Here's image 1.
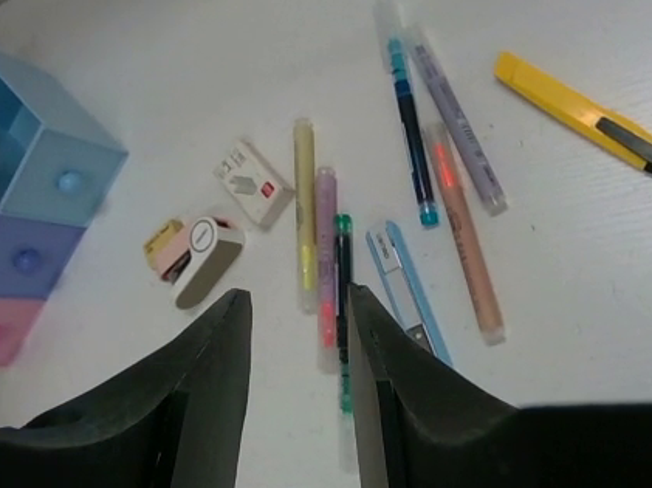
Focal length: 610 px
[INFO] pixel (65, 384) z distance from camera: 484 mm
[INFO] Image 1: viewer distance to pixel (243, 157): 392 mm
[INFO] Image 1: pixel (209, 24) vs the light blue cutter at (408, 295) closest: the light blue cutter at (408, 295)
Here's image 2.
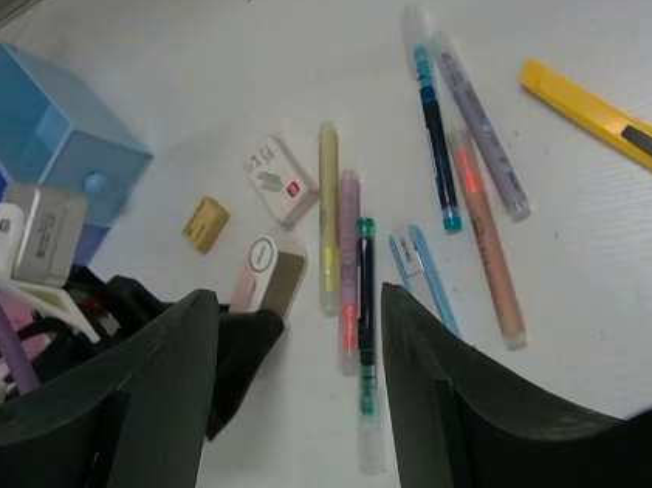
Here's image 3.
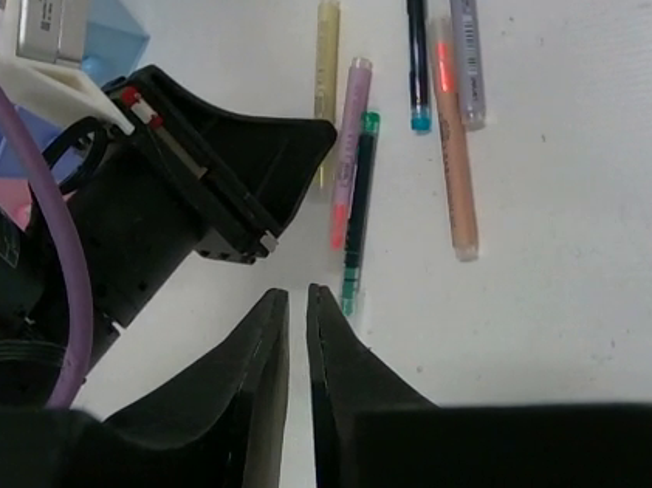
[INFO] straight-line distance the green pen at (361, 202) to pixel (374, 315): 62 mm
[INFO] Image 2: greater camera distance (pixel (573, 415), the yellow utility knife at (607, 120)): the yellow utility knife at (607, 120)
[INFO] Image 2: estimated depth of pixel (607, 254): 290 mm
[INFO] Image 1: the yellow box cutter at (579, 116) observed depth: 290 mm
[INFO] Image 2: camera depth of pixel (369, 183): 370 mm
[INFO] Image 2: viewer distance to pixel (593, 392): 285 mm
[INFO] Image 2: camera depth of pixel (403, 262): 341 mm
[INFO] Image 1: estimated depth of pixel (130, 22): 502 mm
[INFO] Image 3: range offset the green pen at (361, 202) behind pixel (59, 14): 108 mm
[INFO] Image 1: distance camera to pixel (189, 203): 435 mm
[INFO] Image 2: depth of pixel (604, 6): 308 mm
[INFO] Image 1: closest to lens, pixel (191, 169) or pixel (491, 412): pixel (491, 412)
